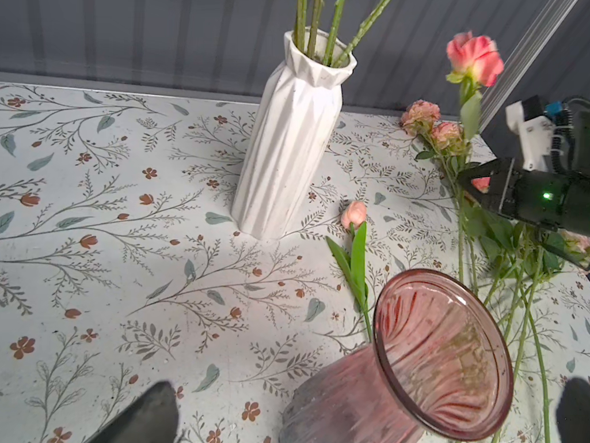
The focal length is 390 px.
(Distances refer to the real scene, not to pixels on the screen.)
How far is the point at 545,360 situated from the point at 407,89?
0.550 m

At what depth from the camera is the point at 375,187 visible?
2.079 ft

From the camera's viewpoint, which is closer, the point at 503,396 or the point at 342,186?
the point at 503,396

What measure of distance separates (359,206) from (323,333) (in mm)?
177

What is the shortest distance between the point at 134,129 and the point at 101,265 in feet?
0.647

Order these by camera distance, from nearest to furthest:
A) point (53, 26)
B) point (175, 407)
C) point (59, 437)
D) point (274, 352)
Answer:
point (175, 407) → point (59, 437) → point (274, 352) → point (53, 26)

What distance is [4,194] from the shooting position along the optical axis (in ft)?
1.513

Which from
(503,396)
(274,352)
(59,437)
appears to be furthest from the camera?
(274,352)

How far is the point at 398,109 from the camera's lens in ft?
2.775

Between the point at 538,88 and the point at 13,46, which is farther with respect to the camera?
the point at 538,88

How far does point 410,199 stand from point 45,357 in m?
0.500

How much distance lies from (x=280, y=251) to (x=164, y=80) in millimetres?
340

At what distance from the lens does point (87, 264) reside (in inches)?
17.32

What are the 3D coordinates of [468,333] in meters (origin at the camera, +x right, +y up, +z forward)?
(0.123, -0.074, 0.262)

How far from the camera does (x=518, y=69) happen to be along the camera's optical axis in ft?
2.626

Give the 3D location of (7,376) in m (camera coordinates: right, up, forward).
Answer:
(-0.223, -0.112, 0.372)

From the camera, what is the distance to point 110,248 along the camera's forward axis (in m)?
0.456

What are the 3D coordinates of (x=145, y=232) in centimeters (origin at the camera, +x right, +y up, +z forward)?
(-16.1, -0.9, 47.7)

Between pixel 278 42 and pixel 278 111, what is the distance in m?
0.316

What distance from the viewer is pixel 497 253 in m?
0.600

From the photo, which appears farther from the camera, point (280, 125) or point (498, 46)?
point (498, 46)

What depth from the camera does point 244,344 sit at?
43.3cm

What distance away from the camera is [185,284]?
453mm
